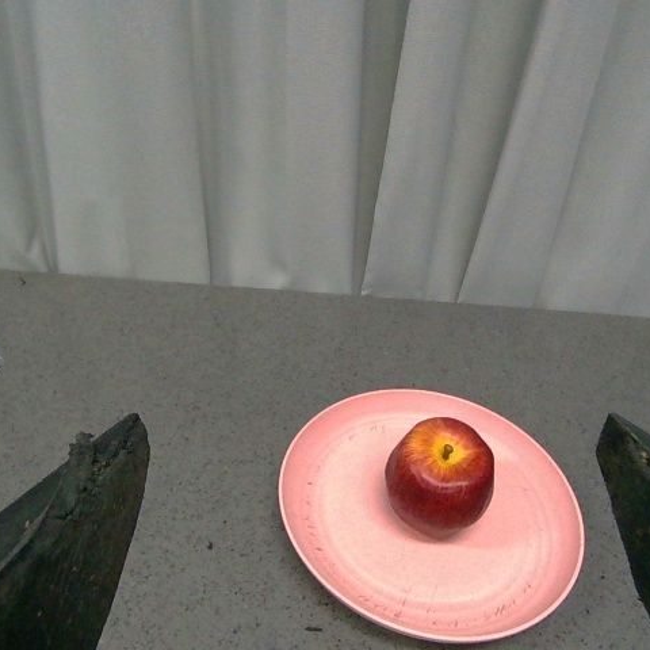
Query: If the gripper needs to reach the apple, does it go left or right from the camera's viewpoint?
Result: right
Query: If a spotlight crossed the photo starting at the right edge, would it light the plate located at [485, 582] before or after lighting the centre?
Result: before
